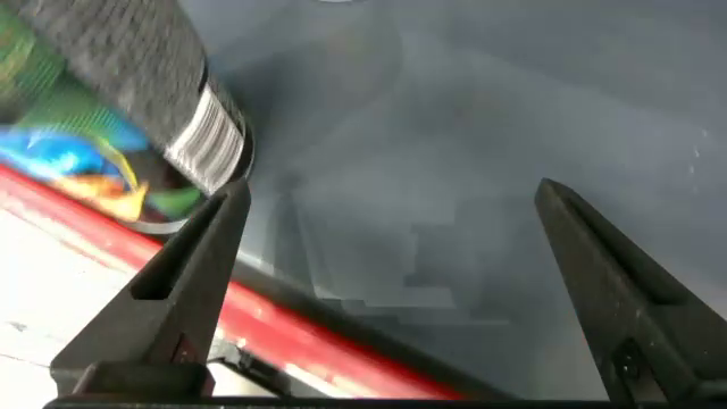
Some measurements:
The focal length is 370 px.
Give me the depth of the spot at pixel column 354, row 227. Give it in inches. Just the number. 5.7
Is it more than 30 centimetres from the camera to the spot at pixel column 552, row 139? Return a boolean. false
